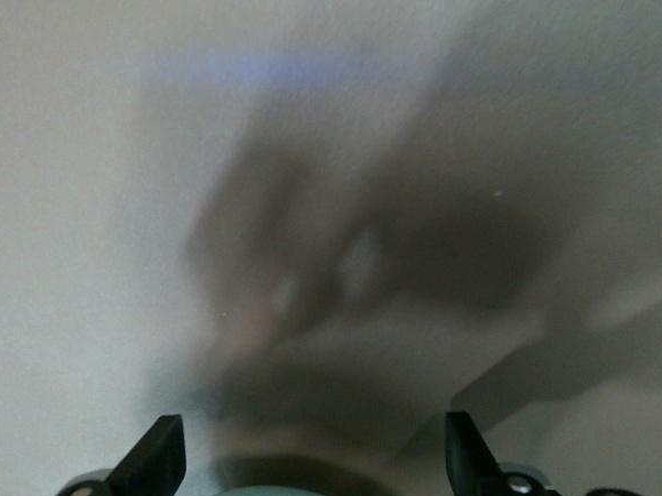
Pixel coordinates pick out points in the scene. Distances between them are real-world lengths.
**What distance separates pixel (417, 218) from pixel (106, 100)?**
8.9 centimeters

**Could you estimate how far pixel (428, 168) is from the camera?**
11.0 centimeters

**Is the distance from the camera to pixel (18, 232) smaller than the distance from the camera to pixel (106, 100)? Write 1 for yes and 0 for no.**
0

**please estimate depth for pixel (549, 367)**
13.1 centimeters

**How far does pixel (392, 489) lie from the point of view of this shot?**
17.2 centimeters

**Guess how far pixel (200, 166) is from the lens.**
12.3 centimeters

